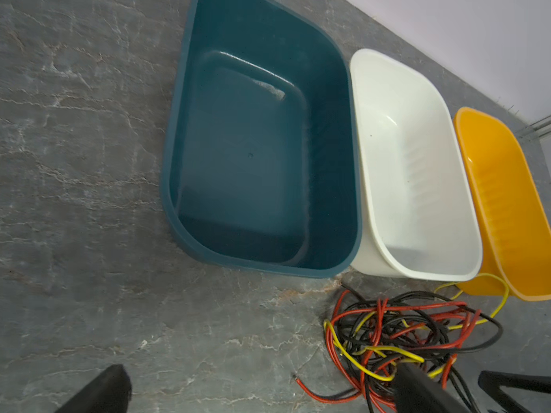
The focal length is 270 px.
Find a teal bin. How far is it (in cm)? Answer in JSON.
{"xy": [262, 176], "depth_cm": 27.5}
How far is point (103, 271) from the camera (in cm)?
20.0
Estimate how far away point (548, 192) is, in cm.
57.8
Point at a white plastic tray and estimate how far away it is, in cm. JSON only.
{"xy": [422, 240], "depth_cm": 34.2}
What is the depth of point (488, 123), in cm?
39.5
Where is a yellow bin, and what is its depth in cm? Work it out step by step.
Pixel: (522, 258)
Edges: (495, 118), (526, 300)
Apparent span = sqrt((526 - 495)^2 + (300 - 118)^2) = 185 px
Real span ≈ 24.6 cm
Depth = focal length * real span / apparent span = 270 * 24.6 / 185 = 35.9 cm
